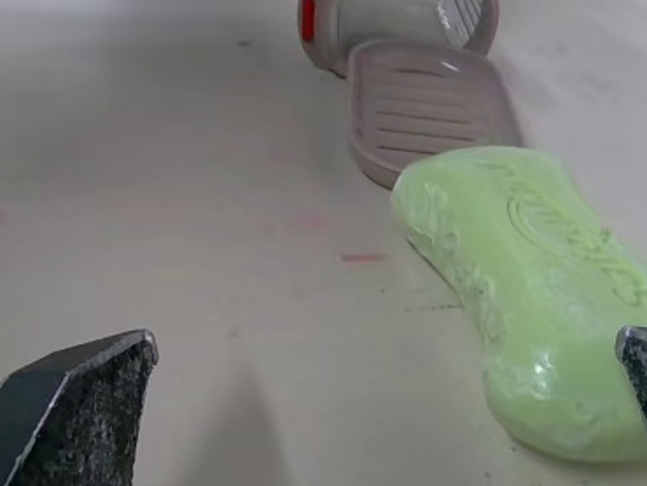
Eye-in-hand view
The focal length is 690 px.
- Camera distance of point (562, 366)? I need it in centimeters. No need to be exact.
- approximately 12 centimeters
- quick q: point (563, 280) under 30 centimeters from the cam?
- yes
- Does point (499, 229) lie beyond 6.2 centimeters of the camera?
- yes
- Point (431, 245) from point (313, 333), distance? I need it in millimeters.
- approximately 39 millimeters
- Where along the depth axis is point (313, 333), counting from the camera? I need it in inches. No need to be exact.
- approximately 6 inches
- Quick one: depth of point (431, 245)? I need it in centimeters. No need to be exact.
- approximately 16 centimeters
